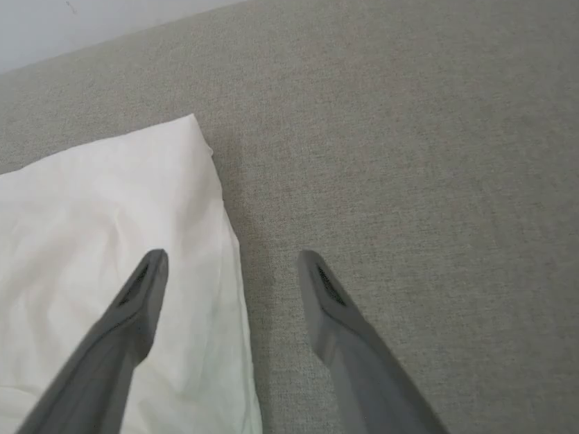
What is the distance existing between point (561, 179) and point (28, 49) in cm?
67.7

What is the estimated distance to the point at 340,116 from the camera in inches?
9.27

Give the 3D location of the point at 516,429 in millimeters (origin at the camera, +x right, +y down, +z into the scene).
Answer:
(91, 86, 150)

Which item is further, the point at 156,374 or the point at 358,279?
the point at 358,279

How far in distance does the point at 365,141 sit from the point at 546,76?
0.13m

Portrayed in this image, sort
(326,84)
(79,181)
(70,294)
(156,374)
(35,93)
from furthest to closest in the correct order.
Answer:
1. (35,93)
2. (326,84)
3. (79,181)
4. (70,294)
5. (156,374)

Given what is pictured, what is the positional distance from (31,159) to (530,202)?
340mm

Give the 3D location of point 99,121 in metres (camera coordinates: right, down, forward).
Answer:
(-0.158, -0.080, 0.265)

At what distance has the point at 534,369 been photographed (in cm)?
15.9

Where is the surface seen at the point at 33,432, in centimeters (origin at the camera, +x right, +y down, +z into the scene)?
(-4.2, 3.6, 4.9)

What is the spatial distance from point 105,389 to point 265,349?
0.374ft

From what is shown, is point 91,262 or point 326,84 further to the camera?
point 326,84

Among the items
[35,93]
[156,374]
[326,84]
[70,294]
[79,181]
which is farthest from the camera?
[35,93]

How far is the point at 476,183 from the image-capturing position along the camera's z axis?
0.20 m

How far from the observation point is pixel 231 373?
15.4 cm

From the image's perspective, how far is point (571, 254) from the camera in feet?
0.59

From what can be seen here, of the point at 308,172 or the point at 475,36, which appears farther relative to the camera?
the point at 475,36

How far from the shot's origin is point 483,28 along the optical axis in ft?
0.90

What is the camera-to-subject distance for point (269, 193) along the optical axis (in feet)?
0.69

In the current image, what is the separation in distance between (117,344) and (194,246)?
4.37 inches

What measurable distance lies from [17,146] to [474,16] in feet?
1.27

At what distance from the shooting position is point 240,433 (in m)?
0.14

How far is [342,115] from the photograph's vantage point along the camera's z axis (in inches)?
9.26
